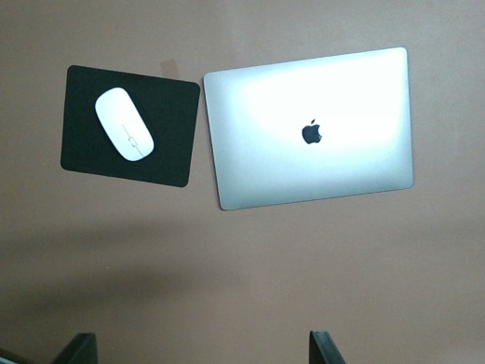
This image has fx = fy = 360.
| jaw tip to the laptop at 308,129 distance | 44.2 centimetres |
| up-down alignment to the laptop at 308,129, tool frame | up by 13.9 centimetres |
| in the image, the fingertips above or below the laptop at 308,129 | below |
